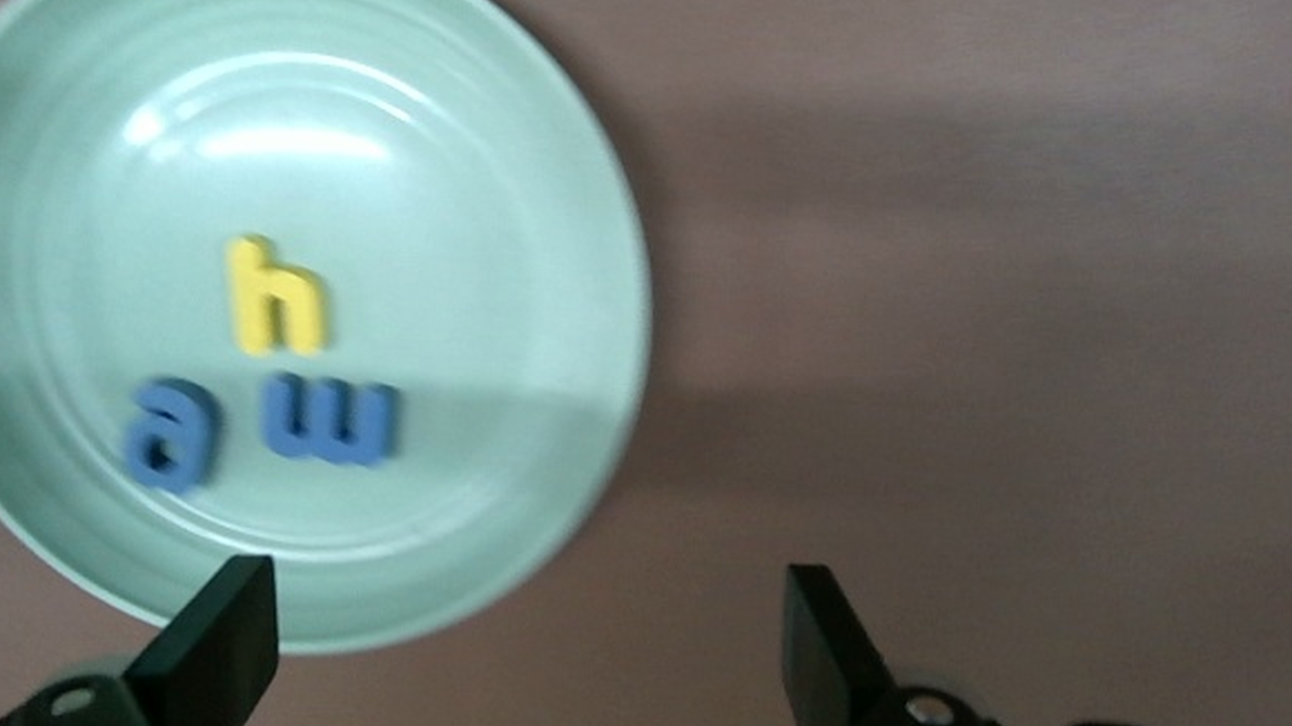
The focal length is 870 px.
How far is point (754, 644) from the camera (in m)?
0.273
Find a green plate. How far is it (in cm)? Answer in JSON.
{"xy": [206, 85], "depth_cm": 23.6}
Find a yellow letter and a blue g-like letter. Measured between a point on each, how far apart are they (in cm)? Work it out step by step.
Yellow letter: pixel (275, 297), depth ~ 24.5 cm
Blue g-like letter: pixel (170, 437), depth ~ 25.2 cm
Offset in the image plane ~ 5.3 cm
Depth offset = 25.2 - 24.5 = 0.7 cm
Straight-line distance = sqrt(offset in the image plane**2 + depth offset**2) = sqrt(5.3**2 + 0.7**2) = 5.3 cm
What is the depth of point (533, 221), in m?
0.239
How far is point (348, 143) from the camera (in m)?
0.240
